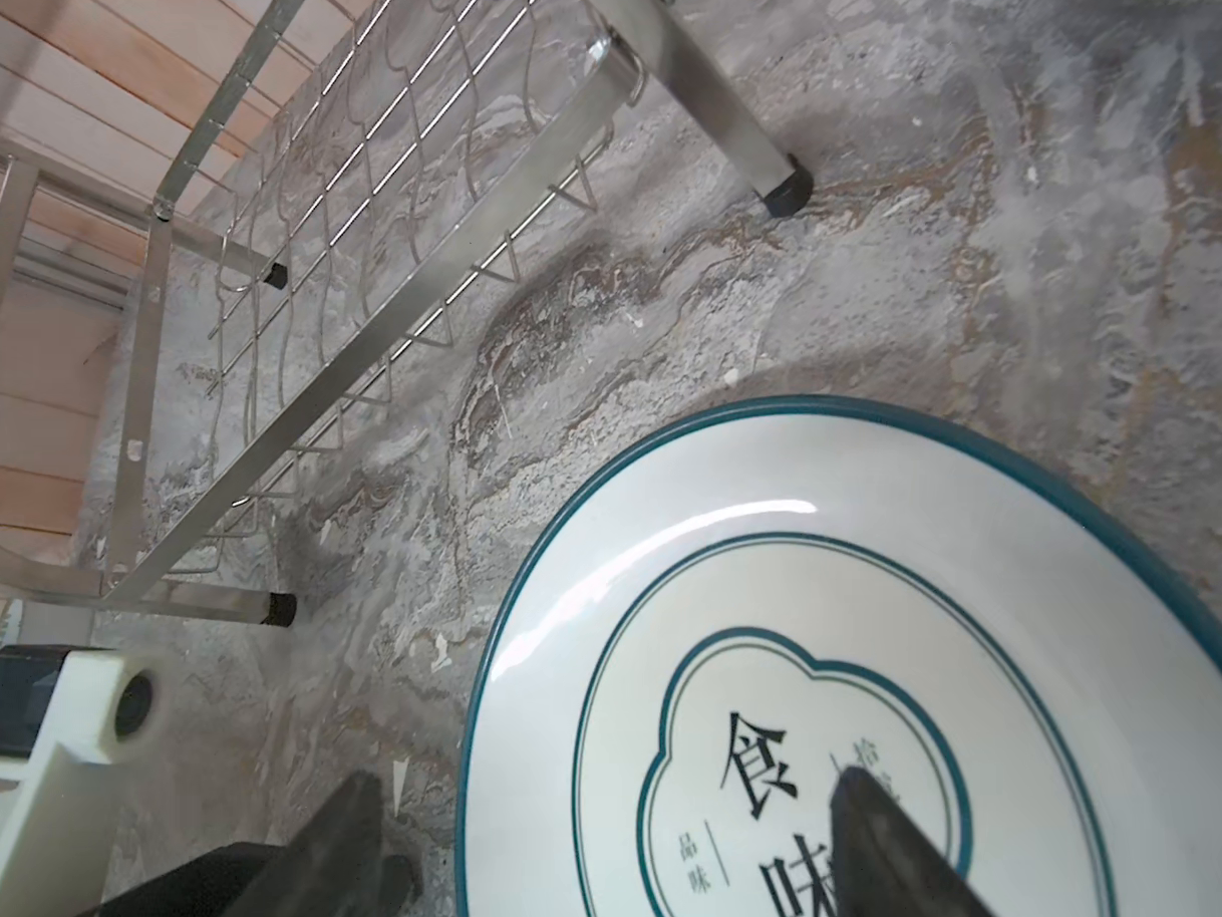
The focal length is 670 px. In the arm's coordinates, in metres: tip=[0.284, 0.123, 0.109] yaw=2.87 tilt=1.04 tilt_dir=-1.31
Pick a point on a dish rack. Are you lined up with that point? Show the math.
Dish rack: pixel (445, 130)
Spot straight below the gripper: (855, 763)
Gap right in the image ≈ -0.185 m
Gap up in the image ≈ 0.293 m
Image right, in the arm's axes = (cos(yaw), sin(yaw)) = (cos(2.87), sin(2.87)) = (-0.963, 0.268)
Image up, in the arm's axes = (-sin(yaw), cos(yaw)) = (-0.268, -0.963)
Move = gap right × image right + gap up × image up = -0.185 × (-0.963, 0.268) + 0.293 × (-0.268, -0.963) = (0.100, -0.332) m
Goal = tip + move = (0.284, 0.123) + (0.100, -0.332) = (0.384, -0.209) m
Length of the move = √(0.100² + (-0.332)²) = 0.347 m
Lined up (within 0.02 m)? 0.347 ≥ 0.02, so no
